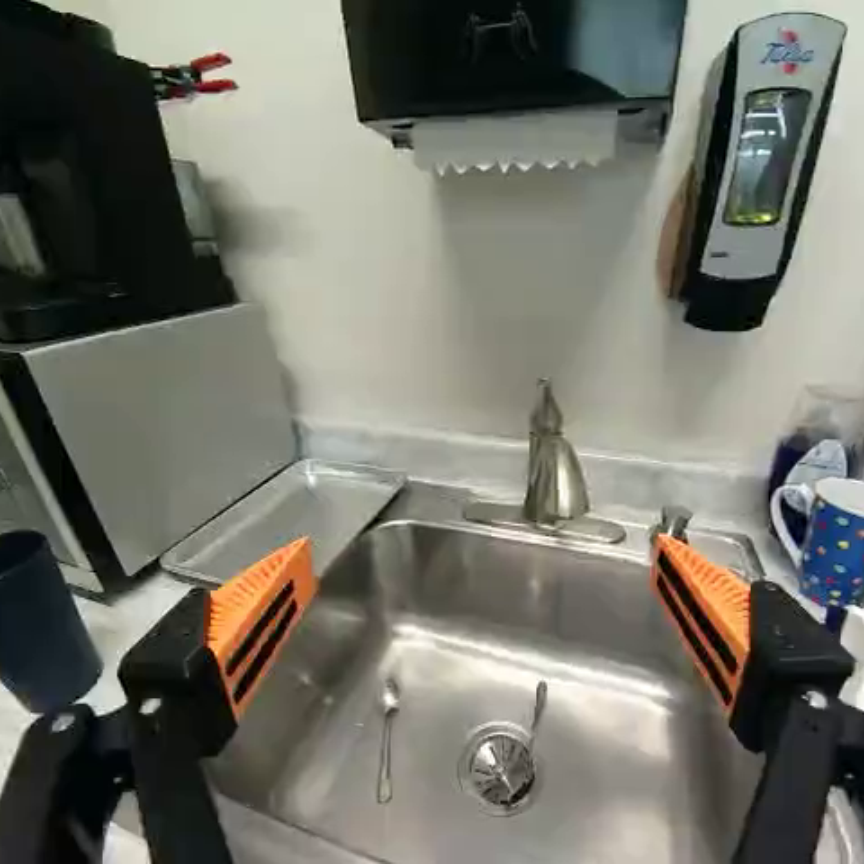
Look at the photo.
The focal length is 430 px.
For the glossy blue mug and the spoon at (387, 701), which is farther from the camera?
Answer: When the glossy blue mug and the spoon at (387, 701) are compared by camera distance, the farther is the spoon.
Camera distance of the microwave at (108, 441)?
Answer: From the lens, the microwave at (108, 441) is about 500 mm away.
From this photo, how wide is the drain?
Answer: The width of the drain is 101 mm.
